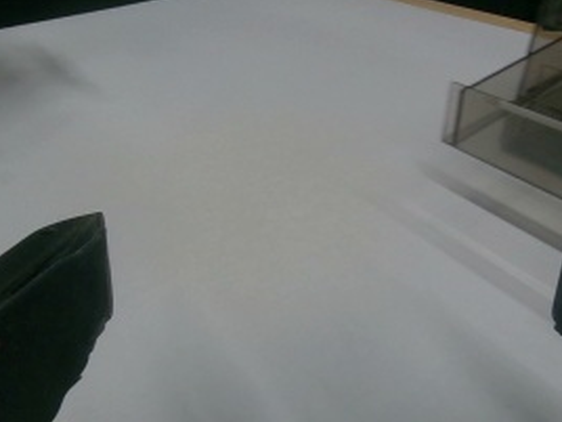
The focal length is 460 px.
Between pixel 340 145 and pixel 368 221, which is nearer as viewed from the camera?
pixel 368 221

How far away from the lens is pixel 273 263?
201 millimetres

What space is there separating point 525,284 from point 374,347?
0.07 metres

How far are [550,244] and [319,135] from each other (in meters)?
0.14

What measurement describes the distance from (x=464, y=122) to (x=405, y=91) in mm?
145

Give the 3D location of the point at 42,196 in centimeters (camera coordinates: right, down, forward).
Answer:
(-12.9, -0.8, 24.7)

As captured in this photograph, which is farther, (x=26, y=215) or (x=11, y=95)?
(x=11, y=95)

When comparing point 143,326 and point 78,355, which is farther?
point 143,326

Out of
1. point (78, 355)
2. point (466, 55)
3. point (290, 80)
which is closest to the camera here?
point (78, 355)

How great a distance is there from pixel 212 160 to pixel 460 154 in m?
0.14

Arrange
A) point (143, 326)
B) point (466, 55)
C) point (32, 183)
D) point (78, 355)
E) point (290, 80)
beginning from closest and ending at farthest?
point (78, 355)
point (143, 326)
point (32, 183)
point (290, 80)
point (466, 55)

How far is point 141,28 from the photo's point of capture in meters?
0.48

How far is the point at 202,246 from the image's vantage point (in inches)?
8.33

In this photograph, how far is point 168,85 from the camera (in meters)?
0.36

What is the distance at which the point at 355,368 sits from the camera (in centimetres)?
16.0

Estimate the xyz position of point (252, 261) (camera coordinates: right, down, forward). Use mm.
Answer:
(-12, 22, 202)

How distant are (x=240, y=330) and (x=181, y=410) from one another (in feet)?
0.12

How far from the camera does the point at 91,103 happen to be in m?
0.34

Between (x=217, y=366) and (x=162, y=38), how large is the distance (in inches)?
14.66

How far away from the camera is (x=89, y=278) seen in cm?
7.8

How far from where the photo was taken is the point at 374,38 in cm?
42.2

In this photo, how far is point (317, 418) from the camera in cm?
14.6

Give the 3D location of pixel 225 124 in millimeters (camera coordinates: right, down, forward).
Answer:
(-37, -57, 302)
